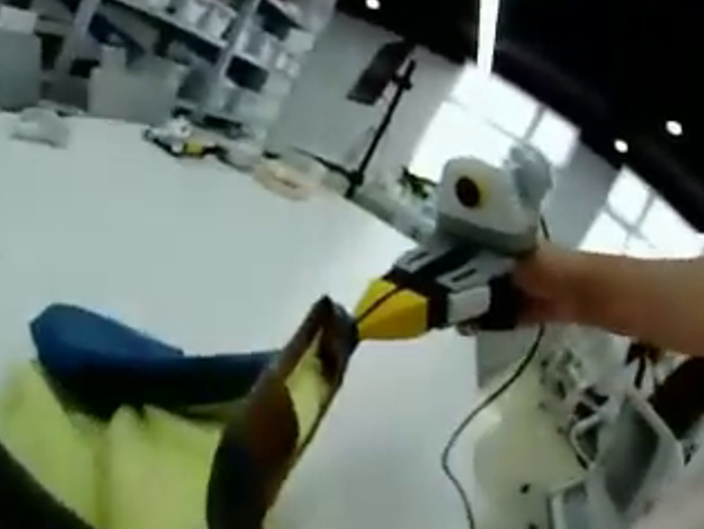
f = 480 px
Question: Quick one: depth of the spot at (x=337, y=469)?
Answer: About 41.4 cm from the camera.

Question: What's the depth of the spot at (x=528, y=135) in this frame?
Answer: It's 559.2 cm away.

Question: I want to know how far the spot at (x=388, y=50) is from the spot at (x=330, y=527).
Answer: That's roughly 229.5 cm.

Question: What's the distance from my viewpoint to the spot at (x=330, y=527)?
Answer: About 34.2 cm.

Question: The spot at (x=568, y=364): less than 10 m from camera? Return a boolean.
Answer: true

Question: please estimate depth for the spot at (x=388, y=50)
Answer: Close to 223.2 cm.

